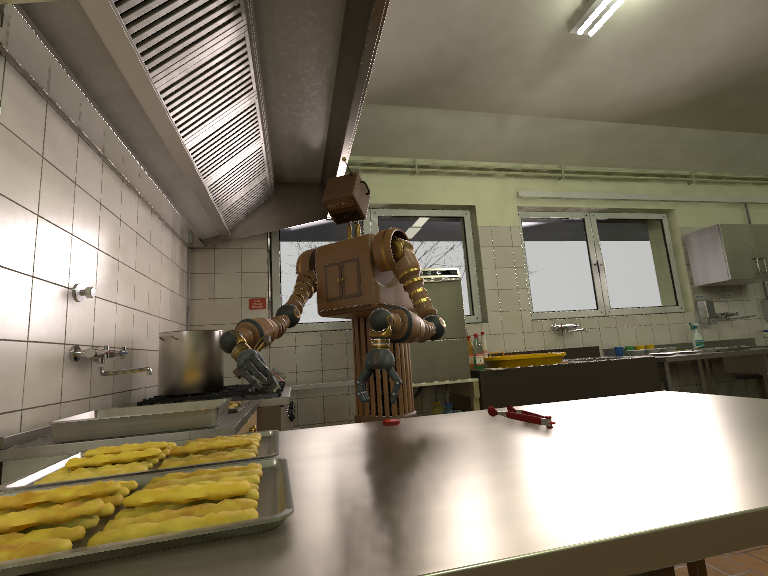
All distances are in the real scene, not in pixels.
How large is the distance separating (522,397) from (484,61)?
2367mm

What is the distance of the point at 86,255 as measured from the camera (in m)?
1.55

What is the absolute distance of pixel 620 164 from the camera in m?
4.09

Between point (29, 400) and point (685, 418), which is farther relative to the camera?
point (29, 400)

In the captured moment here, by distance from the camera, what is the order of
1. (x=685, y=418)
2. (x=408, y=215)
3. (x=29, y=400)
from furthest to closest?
(x=408, y=215)
(x=29, y=400)
(x=685, y=418)

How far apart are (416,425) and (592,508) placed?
2.224 ft

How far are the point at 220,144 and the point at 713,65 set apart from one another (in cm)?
354.6

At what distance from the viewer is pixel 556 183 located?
3929mm

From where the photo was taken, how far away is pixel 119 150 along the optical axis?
5.430 feet

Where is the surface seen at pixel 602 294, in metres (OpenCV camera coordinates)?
(2.164, 0.064, 3.924)

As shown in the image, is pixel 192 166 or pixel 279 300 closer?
pixel 192 166

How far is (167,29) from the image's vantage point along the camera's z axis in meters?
1.33

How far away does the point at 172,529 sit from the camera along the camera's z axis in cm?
47.7

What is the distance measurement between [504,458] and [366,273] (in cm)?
101.5

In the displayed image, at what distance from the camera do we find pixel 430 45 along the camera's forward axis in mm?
2576

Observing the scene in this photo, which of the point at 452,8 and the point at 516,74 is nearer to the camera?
the point at 452,8

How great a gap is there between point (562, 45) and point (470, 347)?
2.18m

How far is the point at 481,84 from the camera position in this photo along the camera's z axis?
2991 millimetres

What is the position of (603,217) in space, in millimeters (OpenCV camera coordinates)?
(2263, -727, 4086)

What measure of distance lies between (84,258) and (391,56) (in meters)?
2.18

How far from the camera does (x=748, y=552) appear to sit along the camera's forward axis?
184.9cm

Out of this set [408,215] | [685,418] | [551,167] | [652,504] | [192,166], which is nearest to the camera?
[652,504]

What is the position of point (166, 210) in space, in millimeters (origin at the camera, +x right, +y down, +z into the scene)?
(-1270, -452, 2313)
